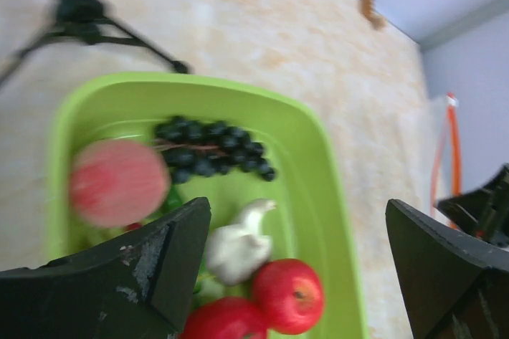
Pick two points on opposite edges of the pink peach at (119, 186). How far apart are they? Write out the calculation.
Real size ~ 6.5 cm
Edges: (115, 140), (123, 225)
Size in pixels = sqrt((123 - 115)**2 + (225 - 140)**2) = 85 px
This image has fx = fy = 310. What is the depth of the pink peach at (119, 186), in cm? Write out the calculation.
Depth = focal length * real size / size in pixels = 310 * 6.5 / 85 = 23.7 cm
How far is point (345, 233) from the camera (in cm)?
36.2
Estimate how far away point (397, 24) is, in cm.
82.5
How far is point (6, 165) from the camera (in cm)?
23.5
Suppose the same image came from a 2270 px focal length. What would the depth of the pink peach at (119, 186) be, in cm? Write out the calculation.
Depth = focal length * real size / size in pixels = 2270 * 6.5 / 85 = 173.6 cm
